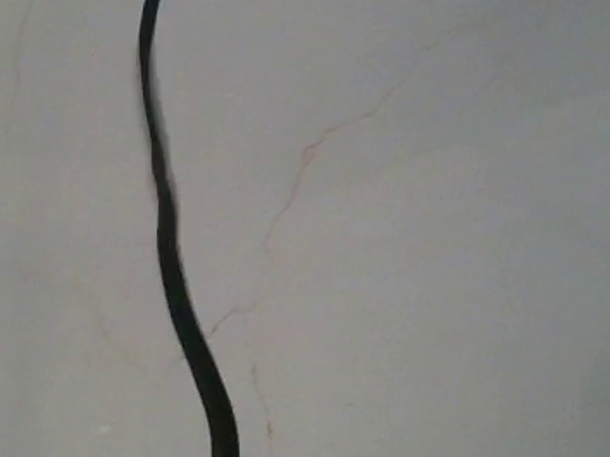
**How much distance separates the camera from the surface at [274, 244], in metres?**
0.185 metres

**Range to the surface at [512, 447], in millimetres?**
142 millimetres

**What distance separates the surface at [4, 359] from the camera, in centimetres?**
28.2 centimetres

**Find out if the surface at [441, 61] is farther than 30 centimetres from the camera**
Nope

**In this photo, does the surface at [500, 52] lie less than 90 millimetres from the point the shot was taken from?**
Nope

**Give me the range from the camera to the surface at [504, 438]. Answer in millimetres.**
143 millimetres

